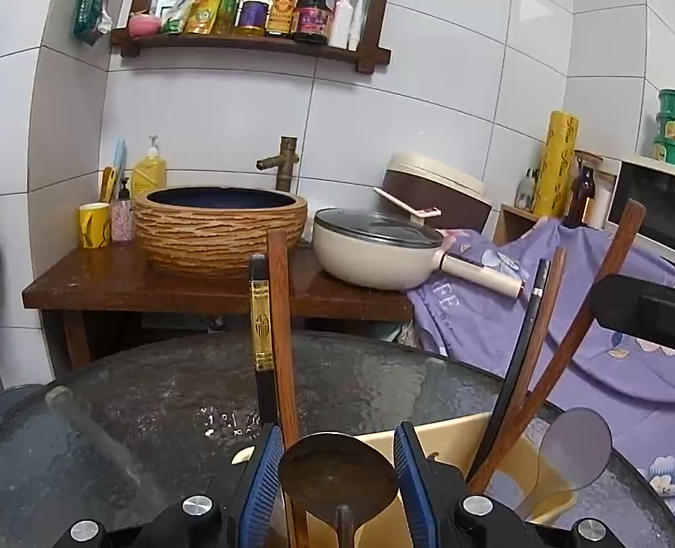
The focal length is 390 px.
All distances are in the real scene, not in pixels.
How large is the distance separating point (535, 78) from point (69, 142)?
4.682 ft

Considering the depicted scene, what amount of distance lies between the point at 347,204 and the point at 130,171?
647 mm

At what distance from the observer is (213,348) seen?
508 mm

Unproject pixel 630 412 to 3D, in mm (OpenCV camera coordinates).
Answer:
(567, 241, 558)

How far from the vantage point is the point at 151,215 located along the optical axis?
67.4 centimetres

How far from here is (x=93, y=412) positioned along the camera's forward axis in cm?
33.8

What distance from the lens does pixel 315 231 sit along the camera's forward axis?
81.2cm

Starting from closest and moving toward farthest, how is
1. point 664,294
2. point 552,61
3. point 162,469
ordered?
point 664,294
point 162,469
point 552,61

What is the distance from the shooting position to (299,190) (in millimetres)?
1113

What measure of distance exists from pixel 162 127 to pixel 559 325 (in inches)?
43.83

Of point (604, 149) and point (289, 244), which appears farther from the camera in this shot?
point (604, 149)

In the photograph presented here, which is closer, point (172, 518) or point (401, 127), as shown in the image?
point (172, 518)

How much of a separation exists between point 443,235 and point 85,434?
84.0 centimetres

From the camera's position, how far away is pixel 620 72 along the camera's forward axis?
898 mm

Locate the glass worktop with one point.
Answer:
[87,464]

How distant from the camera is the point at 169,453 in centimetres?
31.3

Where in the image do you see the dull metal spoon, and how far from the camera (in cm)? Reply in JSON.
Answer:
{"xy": [339, 472], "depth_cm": 11.7}

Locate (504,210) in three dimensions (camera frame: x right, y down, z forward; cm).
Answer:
(57.2, -23.6, 125.5)

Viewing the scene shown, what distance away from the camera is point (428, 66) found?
1061mm
